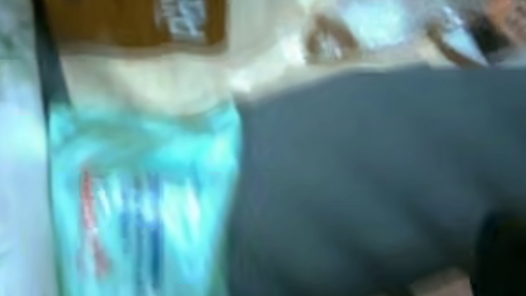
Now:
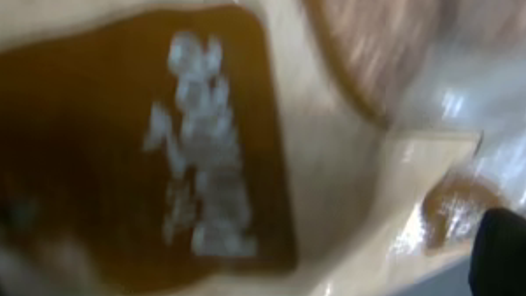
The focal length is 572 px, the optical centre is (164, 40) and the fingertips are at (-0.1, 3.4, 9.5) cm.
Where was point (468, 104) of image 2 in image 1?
out of view
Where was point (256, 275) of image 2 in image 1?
[201, 56]
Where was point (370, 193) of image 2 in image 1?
[275, 17]
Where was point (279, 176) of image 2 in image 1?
out of view
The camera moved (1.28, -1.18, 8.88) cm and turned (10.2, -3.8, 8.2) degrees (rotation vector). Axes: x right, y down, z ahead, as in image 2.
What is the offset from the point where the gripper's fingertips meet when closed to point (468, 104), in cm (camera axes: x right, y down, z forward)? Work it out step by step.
Same point in image 1: out of view, so can't triangulate
Depth ≈ 12.9 cm
Right of the camera = (x − centre x) × depth / focal length = (468 − 164) × 12.9 / 572 = 6.9 cm
Down from the camera = (y − centre y) × depth / focal length = (104 − 40) × 12.9 / 572 = 1.4 cm
From the fingertips = (right, down, depth) − fingertips = (6.9, 1.4, 12.9) − (-0.1, 3.4, 9.5) = (7.0, -2.0, 3.4) cm
Would the fingertips close on that exact spot? no
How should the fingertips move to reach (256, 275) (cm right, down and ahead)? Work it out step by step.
Same point in image 1: (201, 56)
Lens distortion: small
With the camera's turn undone = (201, 56) rotated by (-10.2, 3.8, -8.2) degrees = (250, 151)
Parallax in y = 151 − 275 = -124 px
Pixels from centre = 151 − 40 = 111 px
Depth = (focal length × move down − pixels from centre × move ahead) / parallax = (572 × (-1.18) − 111 × 8.88) / (-124) = (-674.96 − 985.68) / (-124) = -1660.64 / (-124) = 13.4 cm
Right of the camera = (x − centre x) × depth / focal length = (256 − 164) × 13.4 / 572 = 2.2 cm
Down from the camera = (y − centre y) × depth / focal length = (275 − 40) × 13.4 / 572 = 5.5 cm
From the fingertips = (right, down, depth) − fingertips = (2.2, 5.5, 13.4) − (-0.1, 3.4, 9.5) = (2.3, 2.1, 3.9) cm
Would the fingertips close on that exact spot? no
